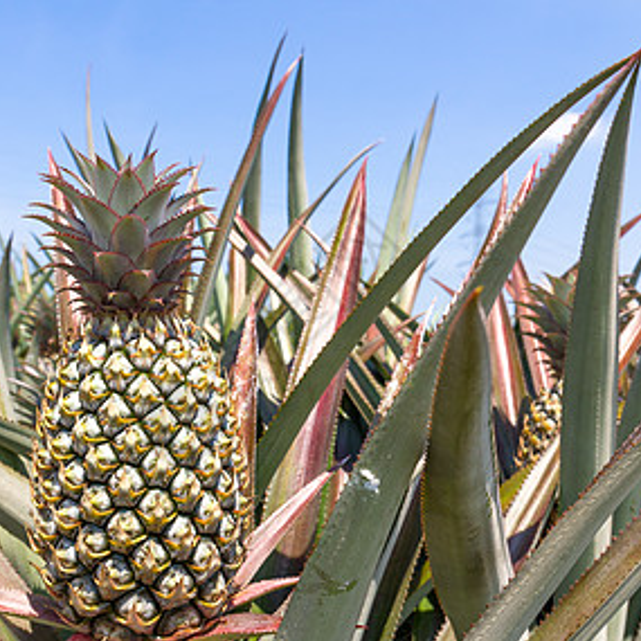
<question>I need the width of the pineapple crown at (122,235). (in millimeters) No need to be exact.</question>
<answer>Maybe 92 millimetres.</answer>
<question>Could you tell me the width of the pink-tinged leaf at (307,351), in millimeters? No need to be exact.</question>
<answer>Approximately 35 millimetres.</answer>
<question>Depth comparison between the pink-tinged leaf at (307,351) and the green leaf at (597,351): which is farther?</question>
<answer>the pink-tinged leaf</answer>
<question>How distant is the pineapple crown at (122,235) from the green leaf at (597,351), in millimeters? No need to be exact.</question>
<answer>That's roughly 285 millimetres.</answer>
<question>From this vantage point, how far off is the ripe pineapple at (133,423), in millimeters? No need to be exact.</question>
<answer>Estimated at 521 millimetres.</answer>
